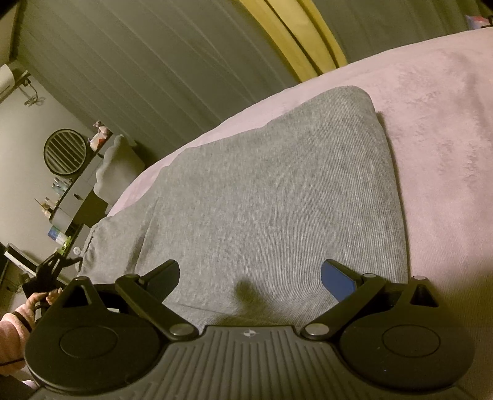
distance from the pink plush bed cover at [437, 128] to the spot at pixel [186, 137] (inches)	55.3
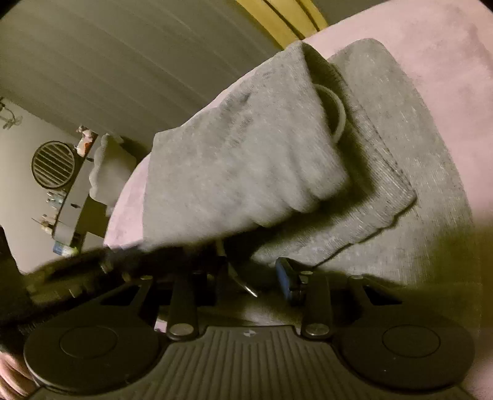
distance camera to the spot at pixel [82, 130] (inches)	54.8
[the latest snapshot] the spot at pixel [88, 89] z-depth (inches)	39.9
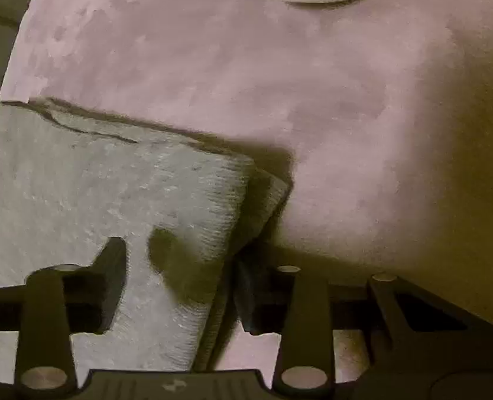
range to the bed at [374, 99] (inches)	5.9
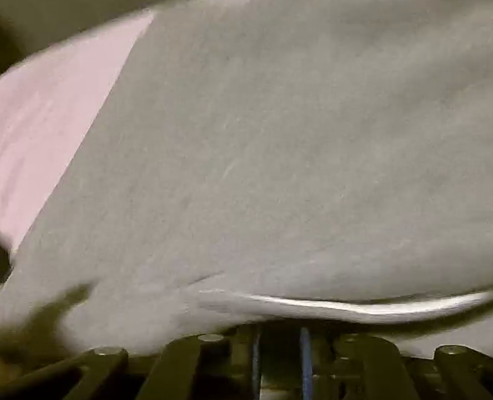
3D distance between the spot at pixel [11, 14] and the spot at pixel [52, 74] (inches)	45.4
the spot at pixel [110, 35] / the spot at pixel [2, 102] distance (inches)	7.8
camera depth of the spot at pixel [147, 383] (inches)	3.0
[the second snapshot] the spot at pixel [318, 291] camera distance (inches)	3.1
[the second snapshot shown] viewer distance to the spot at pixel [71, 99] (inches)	42.4
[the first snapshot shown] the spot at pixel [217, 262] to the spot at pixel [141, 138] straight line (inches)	63.7
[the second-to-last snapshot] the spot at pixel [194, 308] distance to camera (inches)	6.3
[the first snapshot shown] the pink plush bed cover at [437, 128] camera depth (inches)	5.3
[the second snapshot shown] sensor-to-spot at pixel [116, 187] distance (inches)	51.4
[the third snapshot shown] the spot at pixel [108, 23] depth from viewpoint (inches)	11.5
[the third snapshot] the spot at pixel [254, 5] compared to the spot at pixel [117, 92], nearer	spot at pixel [254, 5]
